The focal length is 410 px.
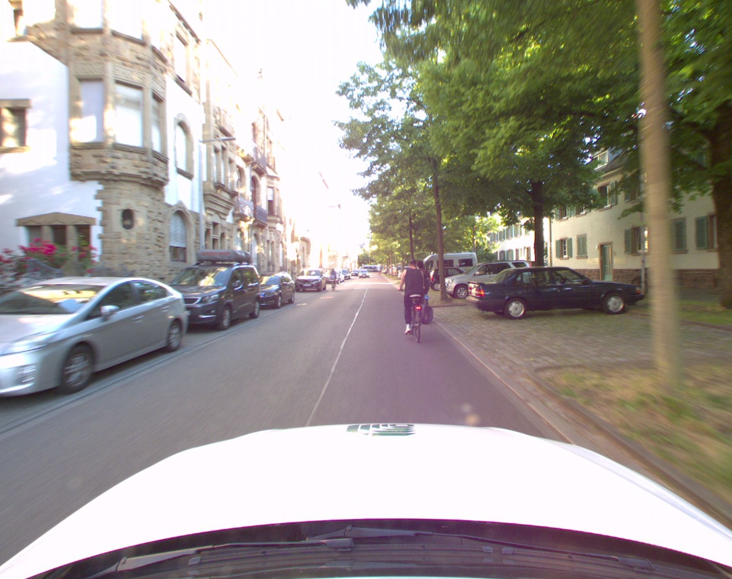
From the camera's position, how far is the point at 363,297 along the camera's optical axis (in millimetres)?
22307

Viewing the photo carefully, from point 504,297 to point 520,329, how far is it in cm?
202

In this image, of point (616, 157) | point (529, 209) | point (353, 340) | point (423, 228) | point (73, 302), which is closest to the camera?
point (73, 302)

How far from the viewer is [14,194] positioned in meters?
13.5

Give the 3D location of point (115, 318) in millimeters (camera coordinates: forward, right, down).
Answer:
(6359, -3778, 412)

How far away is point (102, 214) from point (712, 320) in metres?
16.9

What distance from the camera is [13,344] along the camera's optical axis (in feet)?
16.4

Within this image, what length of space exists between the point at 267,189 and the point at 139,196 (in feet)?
53.6

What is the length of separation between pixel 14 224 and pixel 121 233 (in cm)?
335

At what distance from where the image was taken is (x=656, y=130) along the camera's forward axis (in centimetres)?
362

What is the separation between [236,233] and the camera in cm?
2349

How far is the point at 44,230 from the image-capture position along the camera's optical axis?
13.5 meters

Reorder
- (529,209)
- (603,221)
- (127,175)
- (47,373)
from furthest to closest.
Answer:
(603,221)
(529,209)
(127,175)
(47,373)

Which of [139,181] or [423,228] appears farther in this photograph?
[423,228]

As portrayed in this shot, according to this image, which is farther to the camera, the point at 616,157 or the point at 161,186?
the point at 161,186

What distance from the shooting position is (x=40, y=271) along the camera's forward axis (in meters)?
11.1

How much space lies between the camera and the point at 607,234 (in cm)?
2400

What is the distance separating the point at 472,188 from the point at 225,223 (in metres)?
12.7

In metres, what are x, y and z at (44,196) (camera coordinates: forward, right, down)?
(13.48, -10.40, -2.99)

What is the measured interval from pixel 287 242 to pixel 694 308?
30174 mm

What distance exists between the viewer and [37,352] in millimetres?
5070

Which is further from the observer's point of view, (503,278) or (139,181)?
(139,181)

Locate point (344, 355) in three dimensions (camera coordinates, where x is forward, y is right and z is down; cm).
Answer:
(750, -37, 115)
